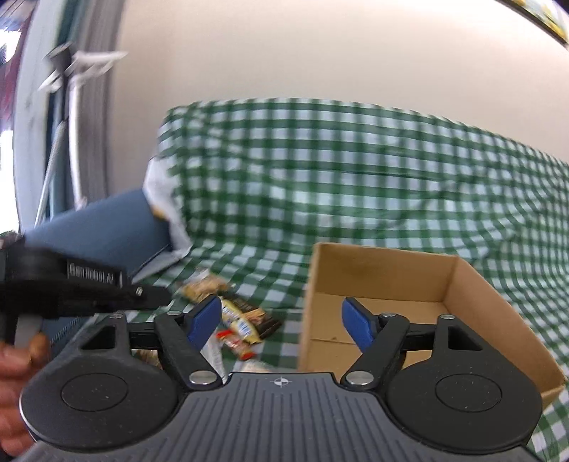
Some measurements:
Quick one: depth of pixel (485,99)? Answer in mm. 642
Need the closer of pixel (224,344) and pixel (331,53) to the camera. pixel (224,344)
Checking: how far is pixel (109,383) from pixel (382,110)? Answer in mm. 801
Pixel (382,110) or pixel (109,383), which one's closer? pixel (109,383)
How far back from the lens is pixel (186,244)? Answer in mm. 593
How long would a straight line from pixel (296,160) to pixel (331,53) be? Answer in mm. 405
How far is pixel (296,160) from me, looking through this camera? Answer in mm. 686
